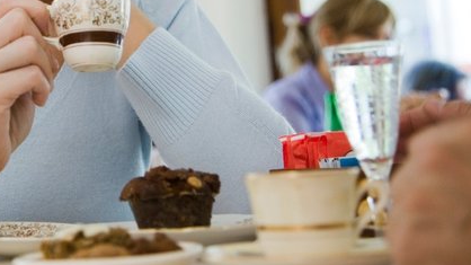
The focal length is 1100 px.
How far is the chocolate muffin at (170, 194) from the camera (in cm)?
109.3
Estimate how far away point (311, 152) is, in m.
1.210
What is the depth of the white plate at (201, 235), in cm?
105.6
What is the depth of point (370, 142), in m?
0.912
